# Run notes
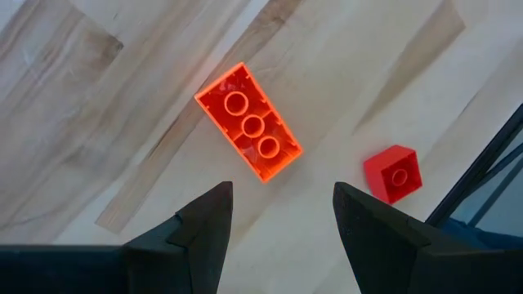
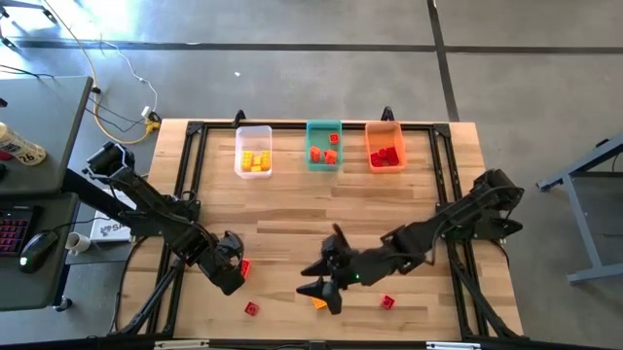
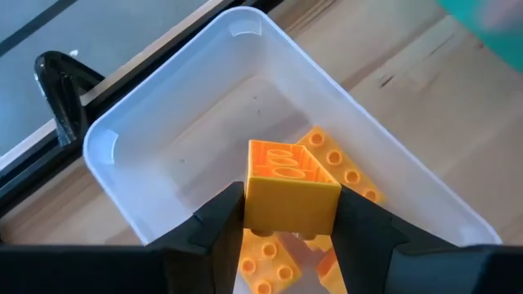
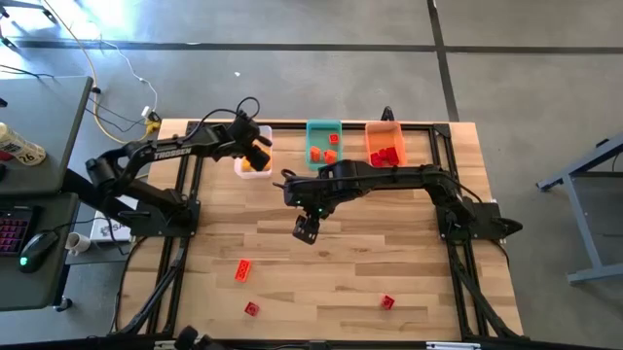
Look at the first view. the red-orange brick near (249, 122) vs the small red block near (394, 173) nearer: the red-orange brick
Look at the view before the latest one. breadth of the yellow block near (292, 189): 3 centimeters
